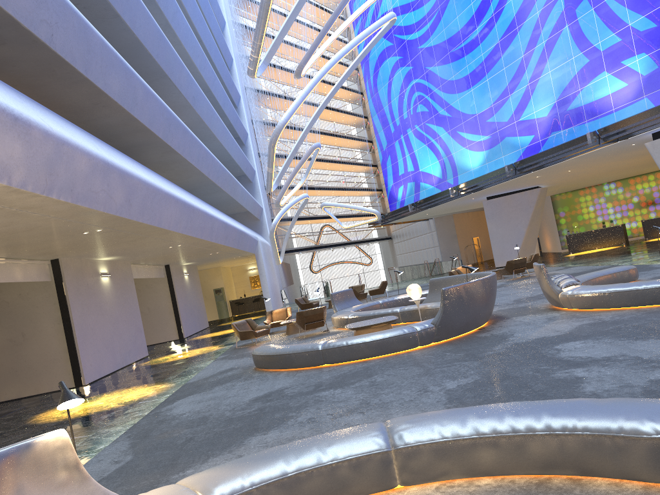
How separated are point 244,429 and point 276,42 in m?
15.8

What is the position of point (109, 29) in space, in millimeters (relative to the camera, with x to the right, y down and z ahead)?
(-5886, -6357, 15276)

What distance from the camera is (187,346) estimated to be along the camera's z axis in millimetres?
21173

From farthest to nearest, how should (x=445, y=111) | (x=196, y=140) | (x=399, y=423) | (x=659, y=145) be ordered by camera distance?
(x=445, y=111) → (x=659, y=145) → (x=196, y=140) → (x=399, y=423)

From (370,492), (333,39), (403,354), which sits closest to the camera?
(370,492)

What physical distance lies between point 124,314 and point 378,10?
27585 mm

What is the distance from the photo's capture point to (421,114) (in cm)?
3446

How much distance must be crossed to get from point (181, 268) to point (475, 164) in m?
16.0

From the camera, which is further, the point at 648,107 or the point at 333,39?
the point at 333,39

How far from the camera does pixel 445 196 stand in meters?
32.1

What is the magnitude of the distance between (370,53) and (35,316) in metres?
31.0

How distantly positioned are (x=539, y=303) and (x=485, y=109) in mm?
17826

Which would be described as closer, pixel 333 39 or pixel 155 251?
pixel 155 251

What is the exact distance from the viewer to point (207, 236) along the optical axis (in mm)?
18508

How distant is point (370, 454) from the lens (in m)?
4.11

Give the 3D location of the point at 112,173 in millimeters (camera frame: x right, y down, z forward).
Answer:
(-3730, -1600, 9794)

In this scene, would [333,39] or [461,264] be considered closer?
[333,39]

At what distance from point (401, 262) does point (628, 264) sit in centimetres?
3907

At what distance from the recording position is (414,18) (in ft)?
109

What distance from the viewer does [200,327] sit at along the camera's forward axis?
29192mm

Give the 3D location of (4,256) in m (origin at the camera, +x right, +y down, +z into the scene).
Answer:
(-7.27, -0.24, 12.78)

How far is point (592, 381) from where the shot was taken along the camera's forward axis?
238 inches

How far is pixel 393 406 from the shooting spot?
6648 millimetres
